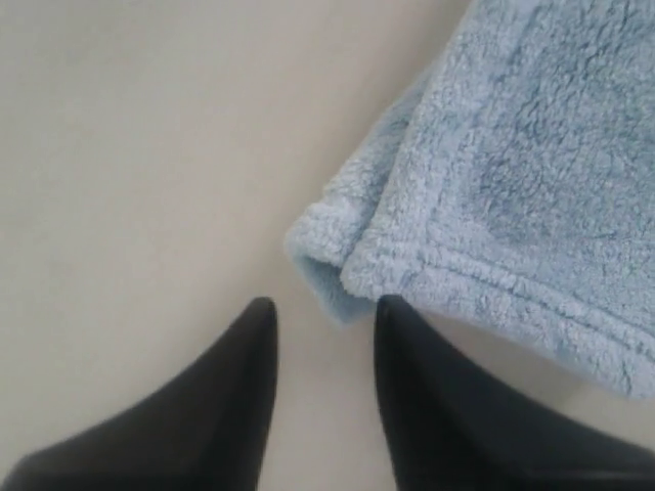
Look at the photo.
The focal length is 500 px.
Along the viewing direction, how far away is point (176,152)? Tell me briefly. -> Around 20.7 centimeters.
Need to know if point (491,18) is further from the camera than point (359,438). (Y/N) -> N.
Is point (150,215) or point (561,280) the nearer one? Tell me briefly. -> Point (561,280) sits closer.
